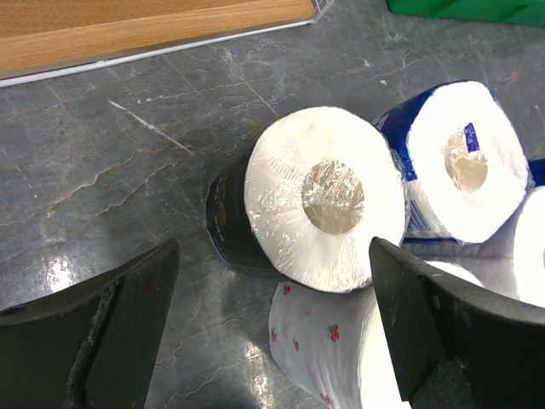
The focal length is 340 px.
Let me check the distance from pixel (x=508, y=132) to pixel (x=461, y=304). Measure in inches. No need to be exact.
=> I get 8 in.
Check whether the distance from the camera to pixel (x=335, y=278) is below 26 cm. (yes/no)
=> Yes.
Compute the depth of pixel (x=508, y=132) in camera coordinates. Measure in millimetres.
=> Roughly 228 mm.
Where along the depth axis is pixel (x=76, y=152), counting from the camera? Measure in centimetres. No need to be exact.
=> Looks like 22 cm.
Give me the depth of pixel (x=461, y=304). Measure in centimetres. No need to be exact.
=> Somewhere near 8 cm.
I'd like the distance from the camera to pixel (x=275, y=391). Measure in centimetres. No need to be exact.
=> Depth: 26 cm.
